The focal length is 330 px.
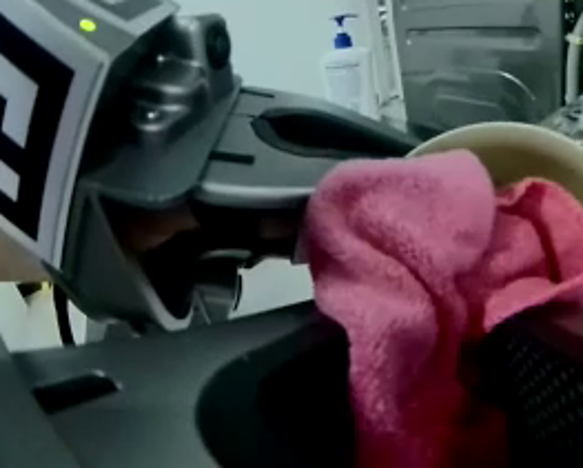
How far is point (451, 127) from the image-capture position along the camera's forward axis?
764 millimetres

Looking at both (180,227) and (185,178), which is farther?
(180,227)

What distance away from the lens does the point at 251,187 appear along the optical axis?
0.332 feet

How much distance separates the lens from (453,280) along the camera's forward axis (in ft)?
0.272

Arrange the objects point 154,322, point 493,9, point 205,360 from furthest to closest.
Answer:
point 493,9 → point 154,322 → point 205,360

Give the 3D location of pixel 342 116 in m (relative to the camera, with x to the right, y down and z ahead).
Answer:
(0.021, -0.052, 0.145)

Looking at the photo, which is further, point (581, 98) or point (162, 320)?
point (581, 98)

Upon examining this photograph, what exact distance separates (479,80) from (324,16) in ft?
5.823

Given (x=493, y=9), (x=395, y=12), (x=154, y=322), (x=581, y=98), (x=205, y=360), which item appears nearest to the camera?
(x=205, y=360)

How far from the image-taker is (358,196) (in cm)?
9.2

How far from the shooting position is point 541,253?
0.081 metres

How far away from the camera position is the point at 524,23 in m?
0.419

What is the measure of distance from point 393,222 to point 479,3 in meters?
0.680

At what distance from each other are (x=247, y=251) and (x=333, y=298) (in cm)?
4.5

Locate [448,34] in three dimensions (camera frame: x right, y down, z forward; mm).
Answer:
(330, -443, 601)

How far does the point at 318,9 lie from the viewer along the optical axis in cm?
192.8

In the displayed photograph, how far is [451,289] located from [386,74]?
2.459m

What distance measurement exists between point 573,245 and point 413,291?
0.049 meters

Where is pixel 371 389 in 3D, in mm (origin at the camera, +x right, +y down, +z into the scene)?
(17, 40, 85)

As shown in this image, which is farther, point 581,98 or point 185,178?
point 581,98

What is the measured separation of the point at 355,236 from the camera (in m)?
0.090

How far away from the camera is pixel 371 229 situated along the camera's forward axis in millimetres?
88
